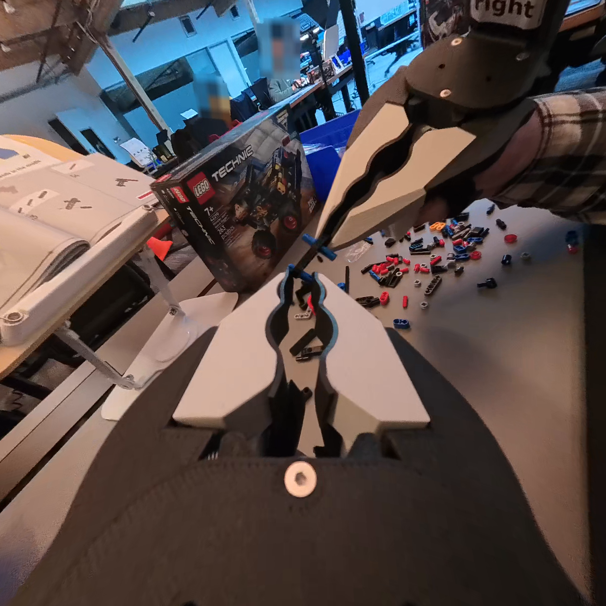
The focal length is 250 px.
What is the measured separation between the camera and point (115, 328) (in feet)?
4.15

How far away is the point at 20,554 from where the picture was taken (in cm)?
26.1

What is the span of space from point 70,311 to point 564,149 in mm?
433

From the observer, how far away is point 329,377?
0.244 feet

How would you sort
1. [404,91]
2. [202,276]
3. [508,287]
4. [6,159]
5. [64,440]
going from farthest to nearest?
[202,276] > [64,440] > [6,159] > [508,287] > [404,91]

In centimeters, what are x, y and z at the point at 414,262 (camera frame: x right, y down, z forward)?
(14.1, -5.1, 32.0)

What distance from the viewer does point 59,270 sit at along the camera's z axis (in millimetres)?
249

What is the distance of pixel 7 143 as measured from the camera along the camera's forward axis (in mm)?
335

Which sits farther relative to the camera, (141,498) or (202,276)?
(202,276)

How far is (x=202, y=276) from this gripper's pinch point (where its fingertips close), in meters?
0.46

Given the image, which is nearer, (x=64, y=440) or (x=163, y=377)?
(x=163, y=377)

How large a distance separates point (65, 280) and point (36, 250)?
0.126ft

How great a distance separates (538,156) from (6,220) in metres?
0.46

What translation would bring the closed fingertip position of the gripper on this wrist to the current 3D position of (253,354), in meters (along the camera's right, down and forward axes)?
(-0.016, 0.032, -0.069)

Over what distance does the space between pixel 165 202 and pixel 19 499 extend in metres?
0.41

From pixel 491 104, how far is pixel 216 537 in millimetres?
212

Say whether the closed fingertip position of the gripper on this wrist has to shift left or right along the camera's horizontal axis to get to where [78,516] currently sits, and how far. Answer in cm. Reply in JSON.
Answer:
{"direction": "left", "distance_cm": 4.2}

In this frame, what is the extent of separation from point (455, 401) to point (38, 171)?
48.3 cm

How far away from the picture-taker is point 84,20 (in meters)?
4.58

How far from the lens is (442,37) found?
49.01 inches

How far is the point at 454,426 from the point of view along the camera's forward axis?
0.204ft

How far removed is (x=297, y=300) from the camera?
0.36 meters

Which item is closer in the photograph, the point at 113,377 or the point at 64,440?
the point at 113,377

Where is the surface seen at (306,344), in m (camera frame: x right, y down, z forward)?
(0.004, 0.048, 0.298)

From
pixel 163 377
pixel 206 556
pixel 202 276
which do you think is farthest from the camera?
pixel 202 276

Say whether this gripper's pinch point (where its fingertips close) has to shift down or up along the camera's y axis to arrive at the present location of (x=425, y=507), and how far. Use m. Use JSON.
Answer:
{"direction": "down", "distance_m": 0.052}

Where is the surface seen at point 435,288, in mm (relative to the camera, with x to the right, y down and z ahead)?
(145, -15, 278)
